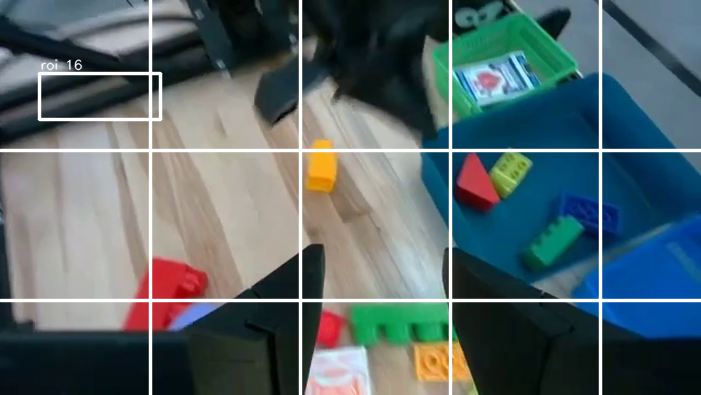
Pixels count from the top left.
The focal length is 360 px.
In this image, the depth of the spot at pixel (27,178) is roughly 443 millimeters.
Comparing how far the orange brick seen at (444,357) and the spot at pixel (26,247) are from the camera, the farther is the spot at pixel (26,247).
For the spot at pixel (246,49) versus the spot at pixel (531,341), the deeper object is the spot at pixel (246,49).
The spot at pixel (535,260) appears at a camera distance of 374 millimeters.
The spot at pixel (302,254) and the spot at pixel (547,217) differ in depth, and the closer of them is the spot at pixel (302,254).
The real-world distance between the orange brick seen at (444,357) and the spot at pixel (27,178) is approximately 537 millimeters.
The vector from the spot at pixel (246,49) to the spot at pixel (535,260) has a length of 452 millimeters.
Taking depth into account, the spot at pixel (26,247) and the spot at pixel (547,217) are 609 millimeters apart.
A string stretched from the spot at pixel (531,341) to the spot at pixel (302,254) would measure 58 millimeters.
